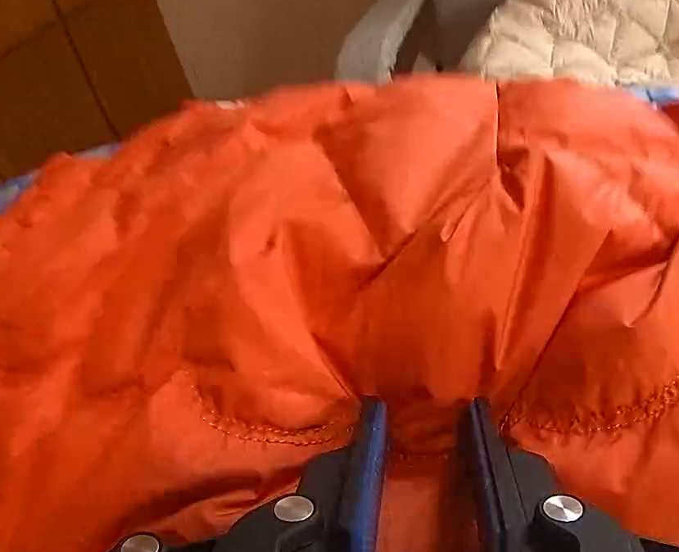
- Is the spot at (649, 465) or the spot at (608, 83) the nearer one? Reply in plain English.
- In the comparison between the spot at (649, 465) and the spot at (608, 83), the closer to the camera is the spot at (649, 465).
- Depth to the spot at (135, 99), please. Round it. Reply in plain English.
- The spot at (135, 99) has a depth from the camera of 55 inches.
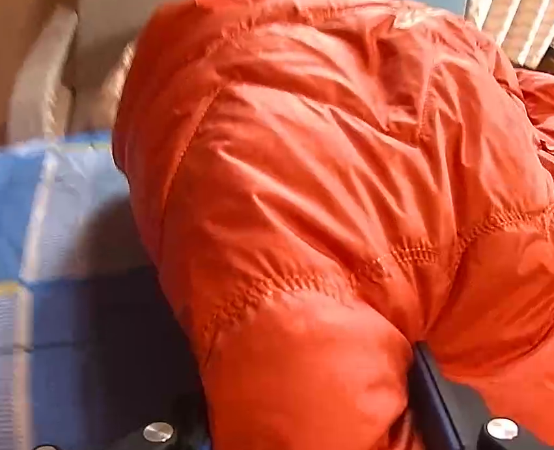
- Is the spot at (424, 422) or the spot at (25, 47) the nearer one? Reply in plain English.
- In the comparison between the spot at (424, 422) and the spot at (25, 47), the closer to the camera is the spot at (424, 422).
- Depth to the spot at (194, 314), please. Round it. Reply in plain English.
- The spot at (194, 314) has a depth from the camera of 4 inches.
